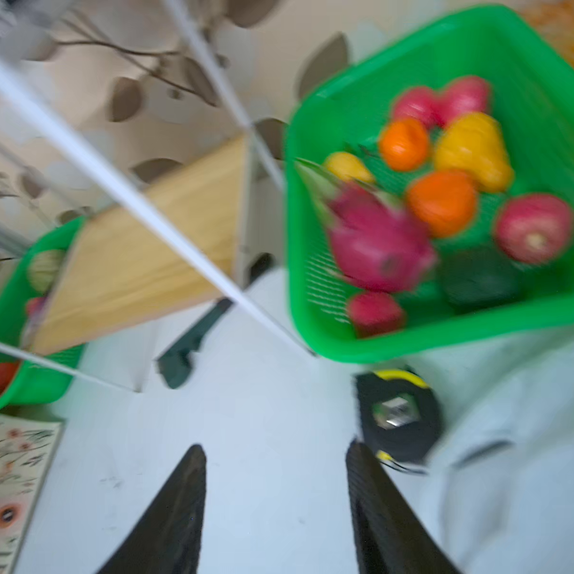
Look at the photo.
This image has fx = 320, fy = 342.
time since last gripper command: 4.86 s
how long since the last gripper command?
It has been 4.86 s since the last gripper command.
Tell me how much farther the gripper must advance to line up with the dragon fruit near (379, 242). Use inches. Digits only.
8.4
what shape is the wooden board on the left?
flat and rectangular
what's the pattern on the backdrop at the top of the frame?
It has a printed pattern of leaves and thin branches on a beige background.
Which way, and how far, should the hand shift sideways to be centered on the dragon fruit near (379, 242)? Use inches. Digits only. Count right as positive.
+3.8
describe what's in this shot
A blurry view of a white surface with a green basket of colorful fruit, a black and yellow tape measure, a wooden board, a second green basket at the left, and two dark gripper fingers at the bottom.
